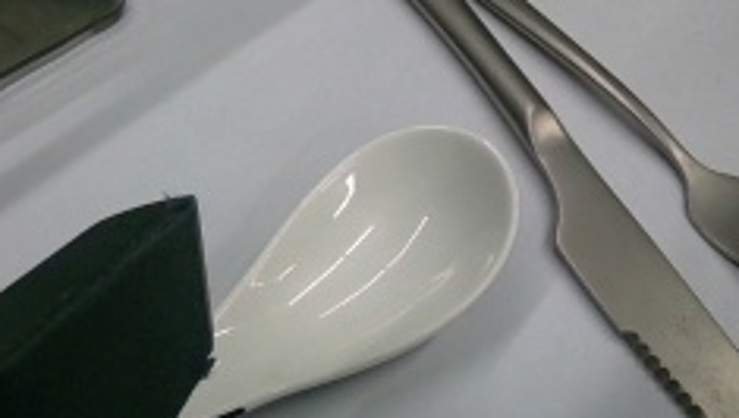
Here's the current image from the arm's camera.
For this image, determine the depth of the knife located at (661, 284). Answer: 14.2 centimeters.
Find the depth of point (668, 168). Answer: 16.4 centimeters.
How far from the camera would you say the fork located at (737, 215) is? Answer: 15.2 centimeters.
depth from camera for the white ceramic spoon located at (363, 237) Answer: 14.0 centimeters.
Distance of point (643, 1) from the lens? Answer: 20.5 centimeters.
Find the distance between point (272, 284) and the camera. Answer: 14.1 centimeters.
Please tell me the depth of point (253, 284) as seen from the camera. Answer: 14.1 centimeters.
